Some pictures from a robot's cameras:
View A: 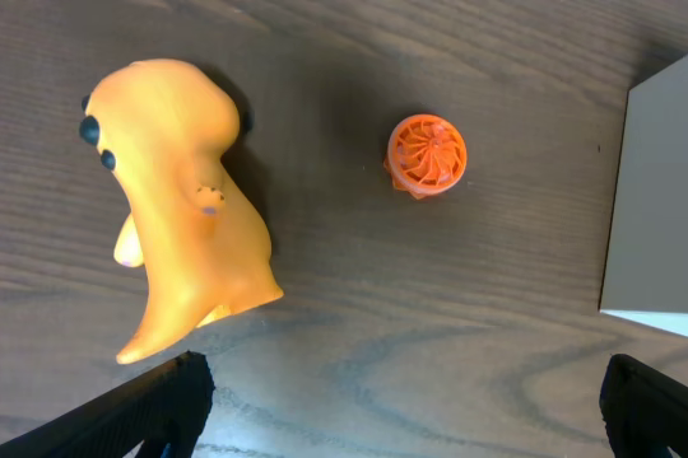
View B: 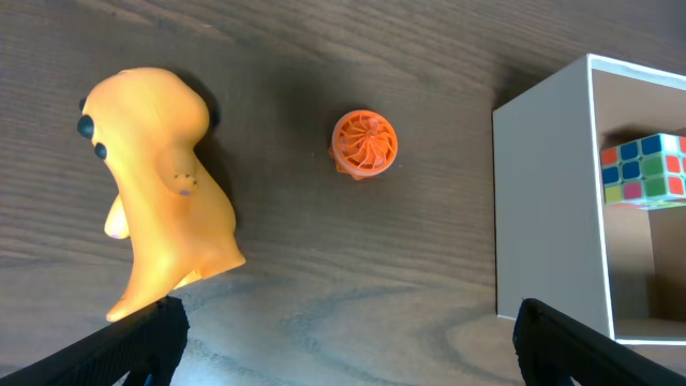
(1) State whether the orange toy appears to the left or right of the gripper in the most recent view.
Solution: Left
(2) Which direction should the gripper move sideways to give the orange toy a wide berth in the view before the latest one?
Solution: Right
